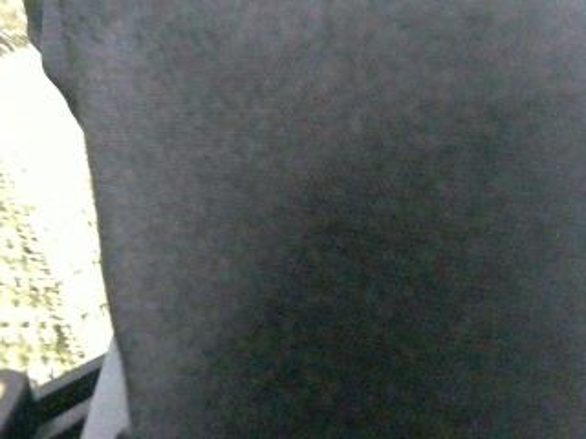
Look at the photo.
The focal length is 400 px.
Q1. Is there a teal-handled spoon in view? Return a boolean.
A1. False

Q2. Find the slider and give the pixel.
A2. The camera can't see the slider from here.

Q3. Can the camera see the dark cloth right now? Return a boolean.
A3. True

